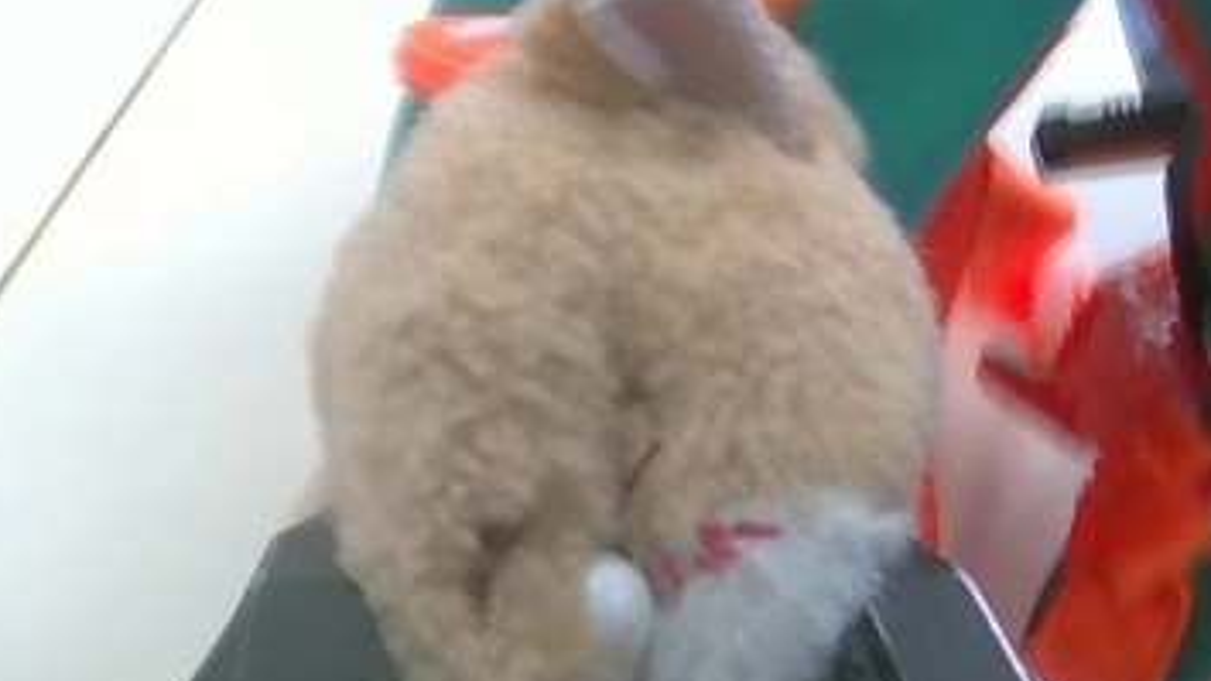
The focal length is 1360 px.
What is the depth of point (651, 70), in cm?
8.4
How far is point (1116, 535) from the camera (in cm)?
27.7
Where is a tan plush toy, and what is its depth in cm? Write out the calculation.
Position in the image: (641, 501)
Opposite edges: (354, 585), (880, 585)
Apparent size = 880 - 354 = 526 px
Real size: about 2.8 cm
Distance from the camera = focal length * real size / apparent size = 1360 * 2.8 / 526 = 7.2 cm
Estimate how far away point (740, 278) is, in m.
0.079
